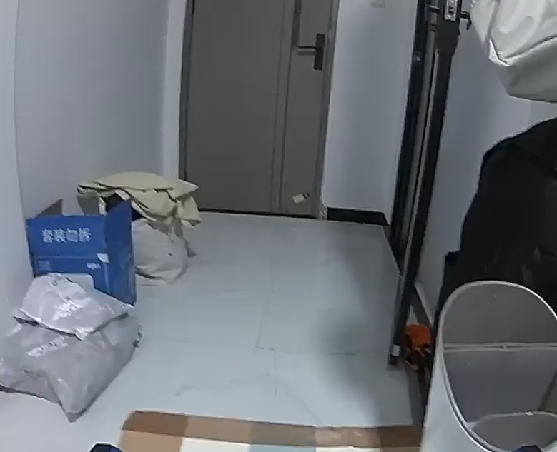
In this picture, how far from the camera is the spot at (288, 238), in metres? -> About 2.18 meters.
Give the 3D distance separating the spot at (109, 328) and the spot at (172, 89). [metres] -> roughly 1.62 meters
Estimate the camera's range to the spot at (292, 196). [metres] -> The depth is 2.54 meters.
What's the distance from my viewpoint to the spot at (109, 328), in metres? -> 1.09 meters or so.
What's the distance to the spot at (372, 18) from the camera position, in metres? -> Approximately 2.21 meters.
